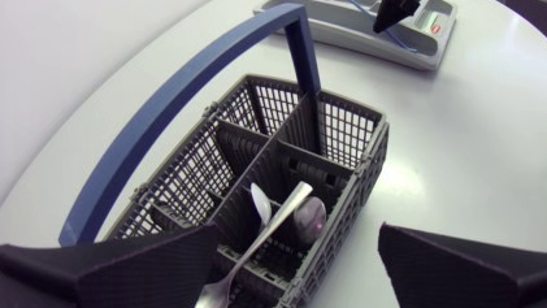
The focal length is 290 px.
Given the spot at pixel [313, 176] and the spot at pixel [399, 216], return the one closer to the camera. Tell me briefly. Closer: the spot at pixel [313, 176]
Between the spot at pixel [105, 230] and the small white spoon located at [309, 216], which is at greater depth? Tell me briefly. Farther: the spot at pixel [105, 230]
Is the spot at pixel [65, 94] nearer the camera than the spot at pixel [445, 190], or is it the reverse? Tell me briefly. The spot at pixel [445, 190], by the look of it.
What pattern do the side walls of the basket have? They have a grid of small openings.
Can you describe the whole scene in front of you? A grey plastic cutlery basket with a blue handle sits on a white table, with shiny spoon-like utensils inside it. Behind it is a grey device or holder with a small label, and black parts of a gripper show at the bottom of the view.
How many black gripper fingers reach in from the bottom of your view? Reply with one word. Two
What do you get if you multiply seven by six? Seven multiplied by six is forty-two.
